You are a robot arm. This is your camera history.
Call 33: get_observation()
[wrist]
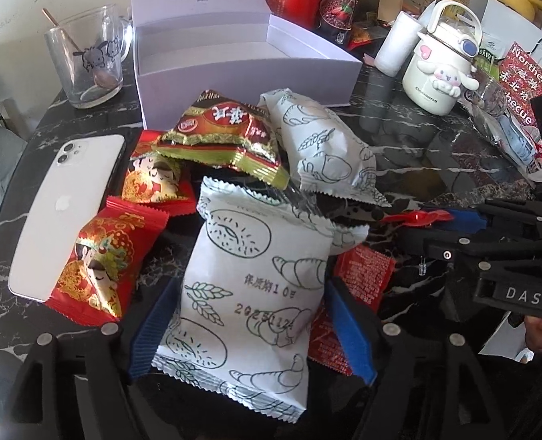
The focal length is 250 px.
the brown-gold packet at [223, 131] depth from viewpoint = 12.7 centimeters
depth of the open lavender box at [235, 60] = 15.9 centimeters
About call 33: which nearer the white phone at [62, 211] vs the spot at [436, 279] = the white phone at [62, 211]
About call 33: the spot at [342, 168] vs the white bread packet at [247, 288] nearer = the white bread packet at [247, 288]
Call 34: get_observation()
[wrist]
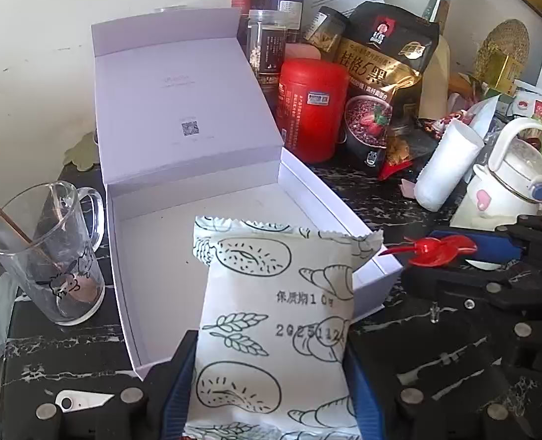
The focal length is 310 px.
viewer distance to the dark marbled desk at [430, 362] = 22.7 centimeters
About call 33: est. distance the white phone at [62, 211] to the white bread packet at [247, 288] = 14.1 centimeters
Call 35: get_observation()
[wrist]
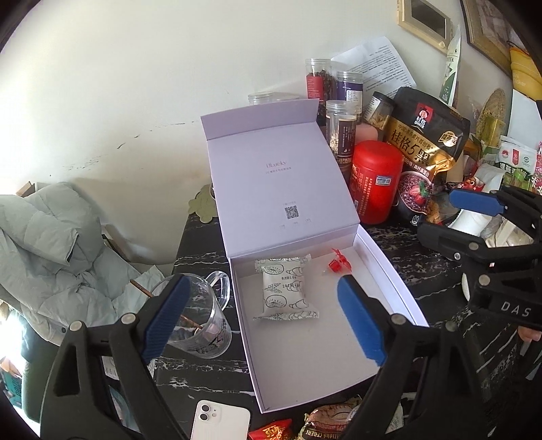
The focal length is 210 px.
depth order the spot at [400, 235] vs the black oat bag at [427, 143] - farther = the spot at [400, 235]
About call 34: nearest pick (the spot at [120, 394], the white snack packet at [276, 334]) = the spot at [120, 394]
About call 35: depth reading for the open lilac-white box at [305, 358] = 22.3 centimeters
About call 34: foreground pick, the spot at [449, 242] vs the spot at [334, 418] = the spot at [334, 418]
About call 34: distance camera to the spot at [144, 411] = 6.4 centimeters
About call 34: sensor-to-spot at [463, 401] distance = 19.5 centimeters
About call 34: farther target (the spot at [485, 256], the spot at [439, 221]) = the spot at [439, 221]
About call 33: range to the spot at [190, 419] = 8.8 centimeters
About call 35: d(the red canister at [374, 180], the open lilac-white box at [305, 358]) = 30.5 centimeters
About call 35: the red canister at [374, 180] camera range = 32.7 centimeters
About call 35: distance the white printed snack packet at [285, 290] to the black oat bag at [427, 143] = 36.5 centimeters
